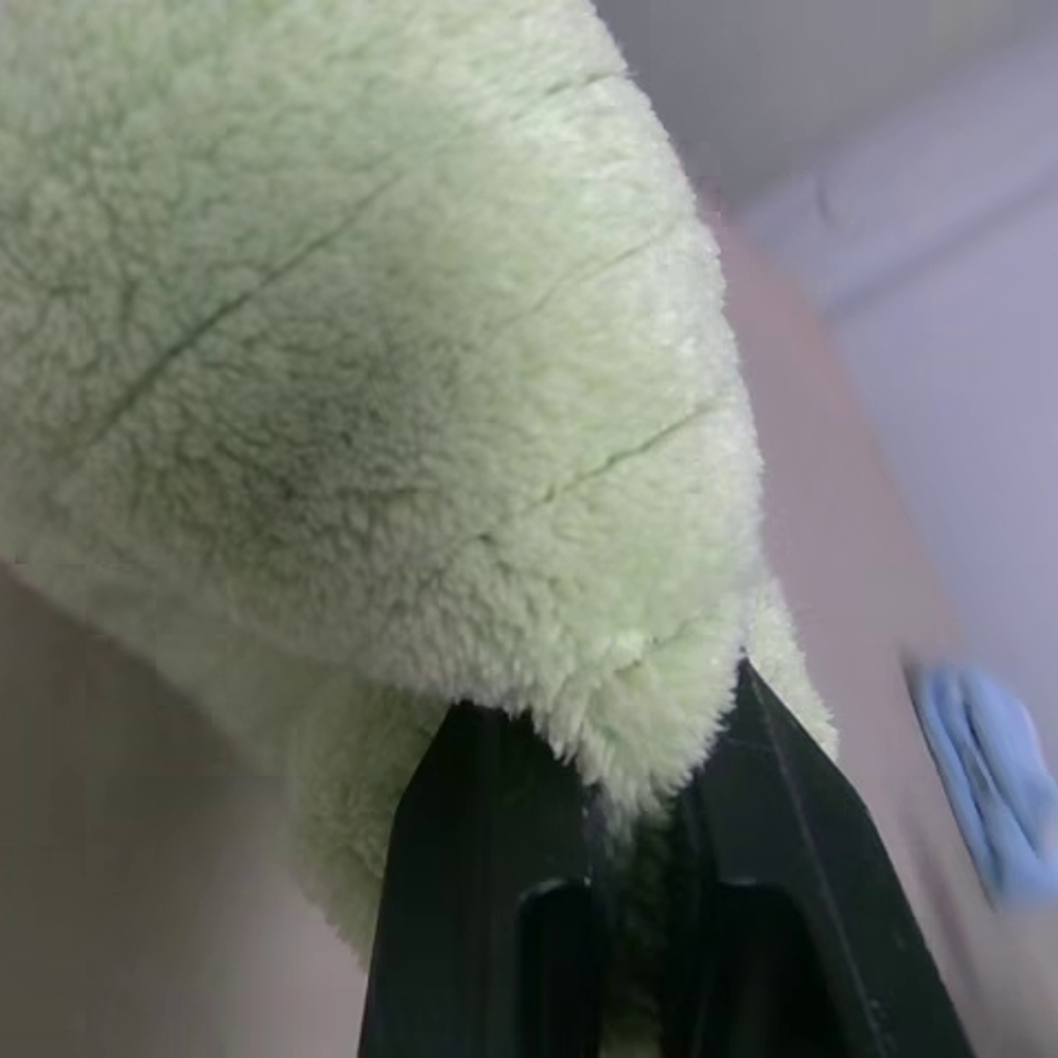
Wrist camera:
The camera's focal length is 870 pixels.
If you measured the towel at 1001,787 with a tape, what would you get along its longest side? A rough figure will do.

15 centimeters

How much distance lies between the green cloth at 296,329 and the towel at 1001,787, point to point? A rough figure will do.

62 centimeters

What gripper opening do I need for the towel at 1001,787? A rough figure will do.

7 centimeters

